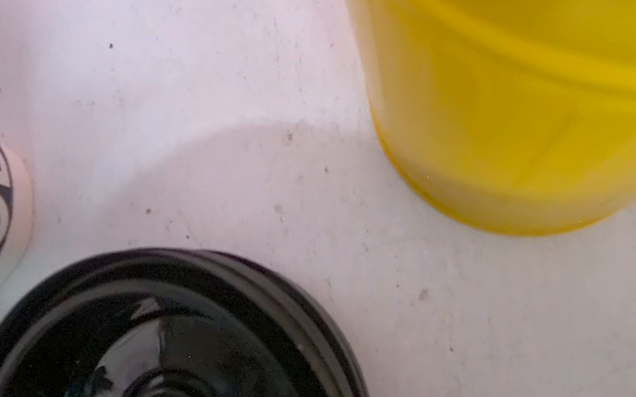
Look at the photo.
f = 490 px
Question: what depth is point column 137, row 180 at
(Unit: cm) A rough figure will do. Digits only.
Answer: 17

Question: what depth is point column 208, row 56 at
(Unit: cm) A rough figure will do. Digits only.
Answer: 18

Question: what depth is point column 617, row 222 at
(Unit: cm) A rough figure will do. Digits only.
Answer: 14

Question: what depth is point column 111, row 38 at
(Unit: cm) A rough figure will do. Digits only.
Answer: 19

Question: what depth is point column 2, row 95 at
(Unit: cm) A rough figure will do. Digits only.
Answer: 19

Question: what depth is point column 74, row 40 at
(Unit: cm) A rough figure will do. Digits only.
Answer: 19

